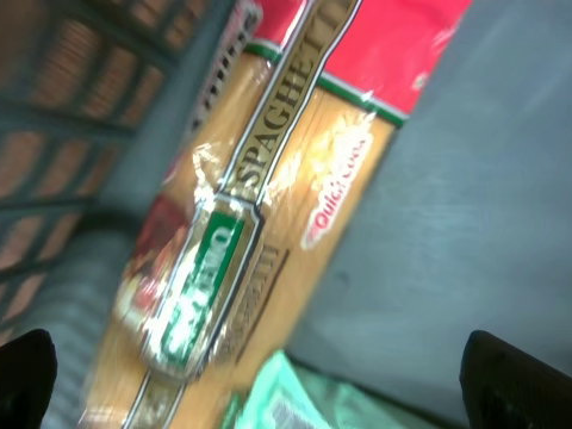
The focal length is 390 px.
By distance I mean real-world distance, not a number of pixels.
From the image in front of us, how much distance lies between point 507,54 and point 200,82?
0.128 meters

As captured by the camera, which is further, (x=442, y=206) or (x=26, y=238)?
(x=442, y=206)

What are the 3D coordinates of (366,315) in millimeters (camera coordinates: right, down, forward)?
(38, 48, 189)

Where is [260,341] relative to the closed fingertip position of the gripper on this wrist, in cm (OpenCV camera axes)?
(-0.2, 2.1, 7.3)

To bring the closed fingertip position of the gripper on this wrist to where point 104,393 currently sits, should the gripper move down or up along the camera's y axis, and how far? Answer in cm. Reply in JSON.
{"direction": "down", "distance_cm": 4.5}

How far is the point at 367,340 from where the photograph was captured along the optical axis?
0.191 m

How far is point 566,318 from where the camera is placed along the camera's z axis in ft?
0.601

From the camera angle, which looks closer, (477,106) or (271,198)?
(271,198)

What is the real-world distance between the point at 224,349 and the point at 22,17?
0.133 metres

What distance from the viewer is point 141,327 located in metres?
0.151

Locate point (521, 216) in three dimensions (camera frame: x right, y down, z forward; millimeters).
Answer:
(102, 1, 178)

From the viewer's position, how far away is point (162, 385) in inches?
6.24

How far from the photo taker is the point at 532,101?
16.9cm

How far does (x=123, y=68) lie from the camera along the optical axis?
0.132 meters

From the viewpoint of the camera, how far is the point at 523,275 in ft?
0.596

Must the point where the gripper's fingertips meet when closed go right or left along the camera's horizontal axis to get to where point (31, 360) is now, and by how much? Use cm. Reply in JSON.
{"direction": "left", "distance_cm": 4.8}

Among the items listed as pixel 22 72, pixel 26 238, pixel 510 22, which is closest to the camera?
pixel 22 72

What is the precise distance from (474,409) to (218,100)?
12.3cm

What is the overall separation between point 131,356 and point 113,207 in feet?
0.230

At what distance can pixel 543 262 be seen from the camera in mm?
180

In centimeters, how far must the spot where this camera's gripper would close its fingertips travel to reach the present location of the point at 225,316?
6.4

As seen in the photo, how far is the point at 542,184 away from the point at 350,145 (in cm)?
8.7

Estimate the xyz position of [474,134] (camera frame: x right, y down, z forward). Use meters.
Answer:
(0.081, -0.035, 0.173)

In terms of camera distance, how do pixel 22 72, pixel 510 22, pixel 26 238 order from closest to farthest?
pixel 22 72
pixel 26 238
pixel 510 22

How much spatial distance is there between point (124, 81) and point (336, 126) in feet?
0.267

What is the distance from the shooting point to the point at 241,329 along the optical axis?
0.161m
